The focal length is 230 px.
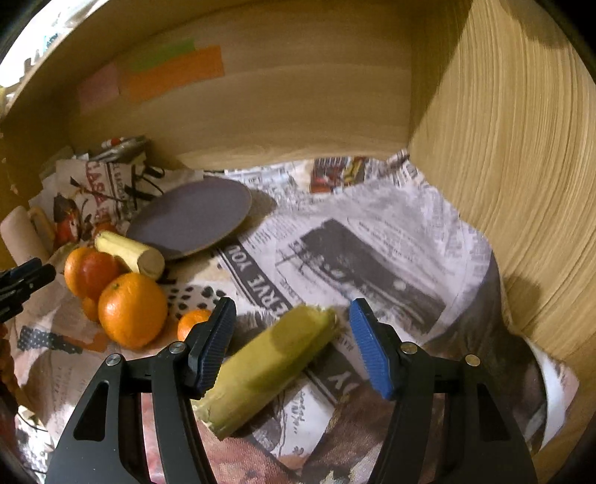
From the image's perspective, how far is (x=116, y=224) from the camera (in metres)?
0.319

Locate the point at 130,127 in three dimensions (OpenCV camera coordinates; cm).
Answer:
(-32.9, -24.7, 34.2)

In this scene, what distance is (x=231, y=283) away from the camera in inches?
8.45

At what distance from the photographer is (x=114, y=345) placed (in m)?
0.155

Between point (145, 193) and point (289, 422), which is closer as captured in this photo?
point (289, 422)

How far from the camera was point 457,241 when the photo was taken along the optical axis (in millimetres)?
207

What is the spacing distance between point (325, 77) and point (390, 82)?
107 millimetres

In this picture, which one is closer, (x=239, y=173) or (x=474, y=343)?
(x=474, y=343)

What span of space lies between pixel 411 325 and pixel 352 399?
0.248 ft

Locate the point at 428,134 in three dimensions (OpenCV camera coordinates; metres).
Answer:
(0.198, -0.162, 0.260)

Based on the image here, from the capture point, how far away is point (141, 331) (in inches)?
5.60

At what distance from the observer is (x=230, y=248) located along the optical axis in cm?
25.3

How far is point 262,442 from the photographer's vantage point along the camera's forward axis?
3.89 inches

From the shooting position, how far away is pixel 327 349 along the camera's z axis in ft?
0.485

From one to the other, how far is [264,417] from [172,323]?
0.116 m

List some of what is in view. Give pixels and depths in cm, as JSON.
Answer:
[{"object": "grey plate", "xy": [194, 216], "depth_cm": 31.0}, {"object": "corn cob", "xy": [268, 367], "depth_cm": 11.7}]

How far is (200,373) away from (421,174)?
0.369 meters

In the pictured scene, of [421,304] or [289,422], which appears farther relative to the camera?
[421,304]
